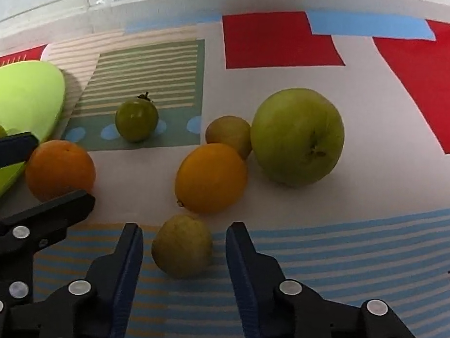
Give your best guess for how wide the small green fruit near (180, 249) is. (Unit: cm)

2.6 cm.

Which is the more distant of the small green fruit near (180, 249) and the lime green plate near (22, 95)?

The lime green plate.

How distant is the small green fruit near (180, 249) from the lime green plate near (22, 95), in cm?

22.1 cm.

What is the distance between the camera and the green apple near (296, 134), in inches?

5.0 in.

